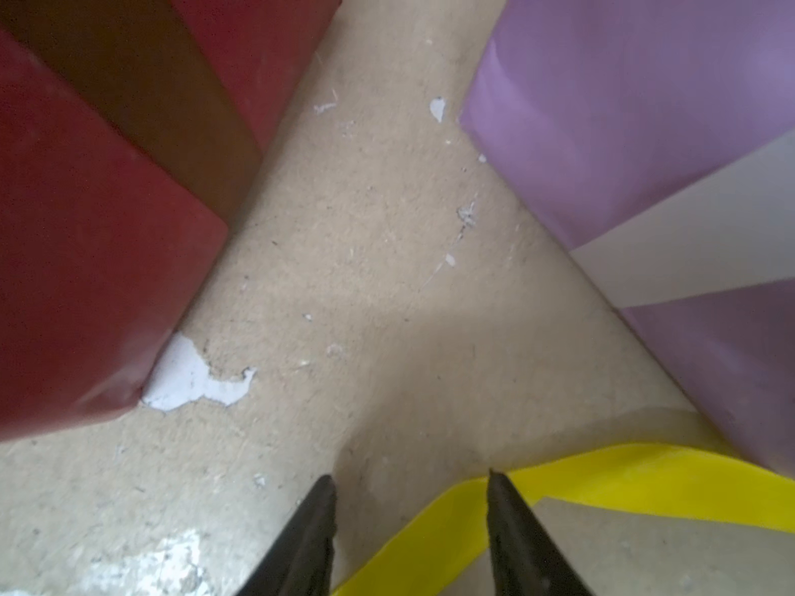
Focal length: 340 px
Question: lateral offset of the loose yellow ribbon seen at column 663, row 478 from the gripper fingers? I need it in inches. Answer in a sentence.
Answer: The side-to-side move that centers the gripper on the loose yellow ribbon seen at column 663, row 478 is 3 inches right.

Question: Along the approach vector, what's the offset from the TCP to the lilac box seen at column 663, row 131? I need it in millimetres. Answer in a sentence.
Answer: In the gripper's forward direction, the gap from the tips to the lilac box seen at column 663, row 131 measures 6 millimetres.

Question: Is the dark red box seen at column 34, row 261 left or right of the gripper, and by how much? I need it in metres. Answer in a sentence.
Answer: The sideways correction needed to align the end effector with the dark red box seen at column 34, row 261 is 0.06 metres left.

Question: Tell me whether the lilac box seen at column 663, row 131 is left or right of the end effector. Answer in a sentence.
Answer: To bring the tool in line with the lilac box seen at column 663, row 131, nudge it right.

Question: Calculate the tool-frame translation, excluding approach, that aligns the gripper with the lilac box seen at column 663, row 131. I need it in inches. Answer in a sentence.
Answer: To center the lilac box seen at column 663, row 131 on the tool axis, the gripper moves 2 inches right and 3 inches up.

